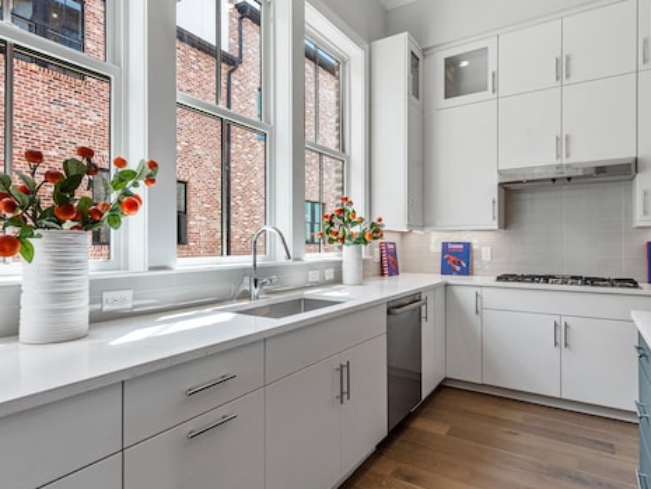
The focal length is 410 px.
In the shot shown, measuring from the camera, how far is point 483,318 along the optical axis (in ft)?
10.3

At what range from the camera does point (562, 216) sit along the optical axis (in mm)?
3361

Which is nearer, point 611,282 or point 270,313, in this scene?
point 270,313

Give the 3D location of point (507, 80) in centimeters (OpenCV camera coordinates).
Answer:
(141, -127, 327)

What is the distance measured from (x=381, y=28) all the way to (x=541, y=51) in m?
1.36

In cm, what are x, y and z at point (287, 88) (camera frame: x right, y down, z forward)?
(-25, -100, 265)

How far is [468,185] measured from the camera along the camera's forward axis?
346cm

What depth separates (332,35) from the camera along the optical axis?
321cm

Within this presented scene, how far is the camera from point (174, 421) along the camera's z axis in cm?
110

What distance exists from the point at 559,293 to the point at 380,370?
1481mm

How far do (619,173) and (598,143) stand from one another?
25cm

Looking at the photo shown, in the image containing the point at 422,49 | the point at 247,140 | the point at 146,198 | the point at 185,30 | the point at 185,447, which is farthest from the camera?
the point at 422,49

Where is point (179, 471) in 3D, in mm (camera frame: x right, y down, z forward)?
(-403, 625, 1115)

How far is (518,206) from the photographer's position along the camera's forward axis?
3.53 meters

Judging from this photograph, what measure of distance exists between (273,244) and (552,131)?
7.29ft

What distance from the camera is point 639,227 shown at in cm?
306

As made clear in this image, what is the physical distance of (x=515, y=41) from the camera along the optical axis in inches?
128

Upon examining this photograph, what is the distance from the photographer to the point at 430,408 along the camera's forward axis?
9.62 ft

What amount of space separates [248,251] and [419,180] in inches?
70.7

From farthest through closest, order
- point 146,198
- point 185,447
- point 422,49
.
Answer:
point 422,49
point 146,198
point 185,447

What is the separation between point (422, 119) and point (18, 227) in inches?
127

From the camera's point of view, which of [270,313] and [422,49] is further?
[422,49]

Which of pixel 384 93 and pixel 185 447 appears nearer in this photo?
pixel 185 447
